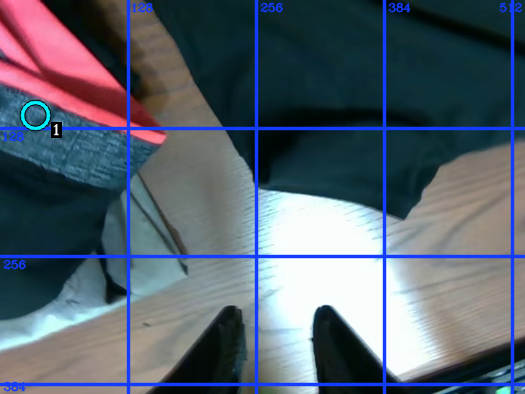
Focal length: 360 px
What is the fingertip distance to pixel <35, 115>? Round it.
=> roughly 17 centimetres
